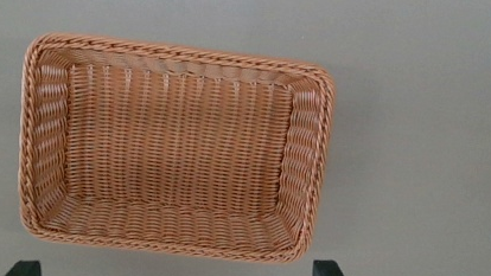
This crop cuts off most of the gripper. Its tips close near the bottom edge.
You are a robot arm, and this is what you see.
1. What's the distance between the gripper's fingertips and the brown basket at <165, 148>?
approximately 0.413 m
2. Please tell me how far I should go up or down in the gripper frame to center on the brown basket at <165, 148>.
0.038 m down
